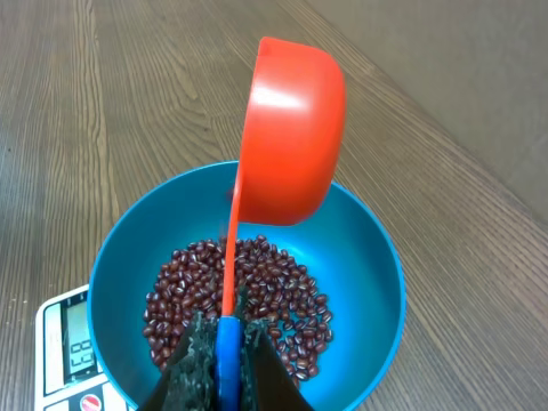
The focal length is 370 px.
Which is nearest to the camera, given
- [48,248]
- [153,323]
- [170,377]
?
[170,377]

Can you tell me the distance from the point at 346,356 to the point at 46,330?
0.214 meters

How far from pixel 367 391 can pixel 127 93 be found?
46.1 cm

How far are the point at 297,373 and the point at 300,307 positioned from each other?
0.041m

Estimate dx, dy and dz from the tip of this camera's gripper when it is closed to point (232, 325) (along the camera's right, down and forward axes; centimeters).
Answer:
(0.1, -1.0, -1.8)

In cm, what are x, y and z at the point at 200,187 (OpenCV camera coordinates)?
(-5.2, -1.2, 25.5)

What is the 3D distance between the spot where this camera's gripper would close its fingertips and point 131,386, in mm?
110

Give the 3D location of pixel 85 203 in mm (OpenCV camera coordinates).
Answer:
(-191, -2, 357)

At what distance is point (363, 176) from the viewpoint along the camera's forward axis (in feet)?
1.290

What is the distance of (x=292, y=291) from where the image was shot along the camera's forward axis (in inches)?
9.97

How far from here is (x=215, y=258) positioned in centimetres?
26.3

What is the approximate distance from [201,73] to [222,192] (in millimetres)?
315

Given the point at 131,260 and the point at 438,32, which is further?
the point at 438,32

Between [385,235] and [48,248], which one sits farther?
[48,248]

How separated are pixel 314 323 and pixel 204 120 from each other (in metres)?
0.295

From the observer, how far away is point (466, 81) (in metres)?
0.402

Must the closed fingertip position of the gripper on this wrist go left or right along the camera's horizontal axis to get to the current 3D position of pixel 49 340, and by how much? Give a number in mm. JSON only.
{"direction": "left", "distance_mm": 153}

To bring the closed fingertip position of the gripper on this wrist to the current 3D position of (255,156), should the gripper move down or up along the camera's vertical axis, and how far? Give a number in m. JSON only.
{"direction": "up", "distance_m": 0.048}

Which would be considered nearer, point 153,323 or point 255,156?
point 255,156

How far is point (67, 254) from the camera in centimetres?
31.9

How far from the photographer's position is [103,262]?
0.667 feet

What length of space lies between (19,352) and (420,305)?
1.023ft

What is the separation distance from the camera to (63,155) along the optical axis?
40.2 centimetres

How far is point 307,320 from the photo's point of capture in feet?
0.798

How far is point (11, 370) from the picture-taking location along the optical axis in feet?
0.832

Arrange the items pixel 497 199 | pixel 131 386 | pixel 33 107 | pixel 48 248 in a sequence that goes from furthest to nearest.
1. pixel 33 107
2. pixel 497 199
3. pixel 48 248
4. pixel 131 386

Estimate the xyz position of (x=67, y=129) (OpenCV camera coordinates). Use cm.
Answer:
(-25.4, -9.4, 43.2)
